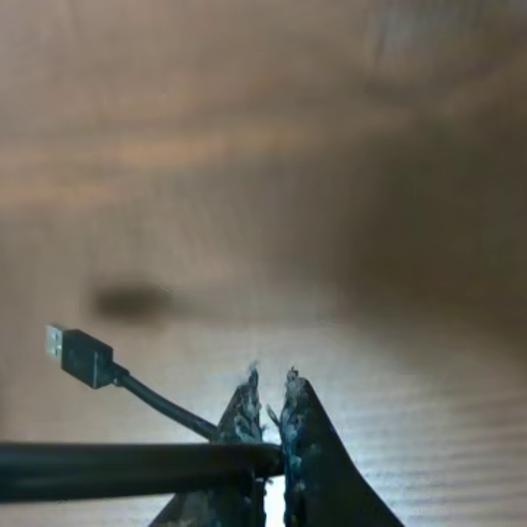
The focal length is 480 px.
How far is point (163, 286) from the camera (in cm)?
20.1
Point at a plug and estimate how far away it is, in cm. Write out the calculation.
Location: (82, 353)
Opposite edges: (72, 376), (95, 338)
Size in pixels = sqrt((95 - 72)**2 + (376 - 338)**2) = 44 px
Real size ~ 1.9 cm
Distance from the camera = focal length * real size / size in pixels = 480 * 1.9 / 44 = 20.7 cm
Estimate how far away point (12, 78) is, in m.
0.23
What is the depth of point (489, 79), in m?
0.18
